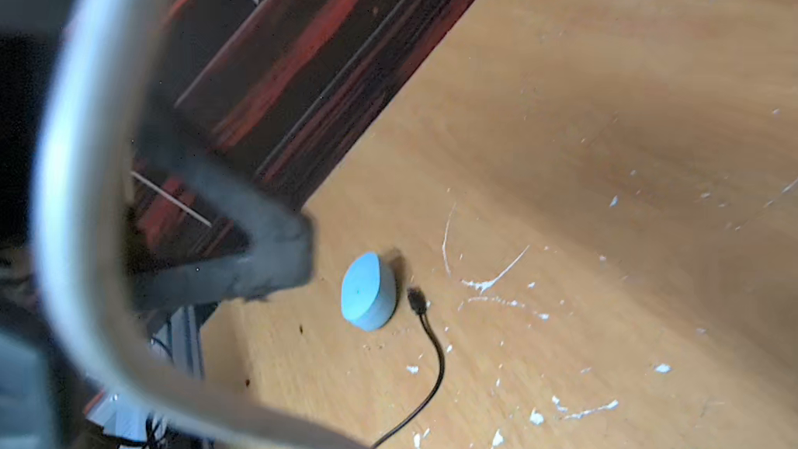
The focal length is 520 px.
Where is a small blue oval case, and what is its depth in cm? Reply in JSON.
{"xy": [369, 285], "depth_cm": 39.3}
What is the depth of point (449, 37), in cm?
60.3
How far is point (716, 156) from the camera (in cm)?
29.5
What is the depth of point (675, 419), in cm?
23.4
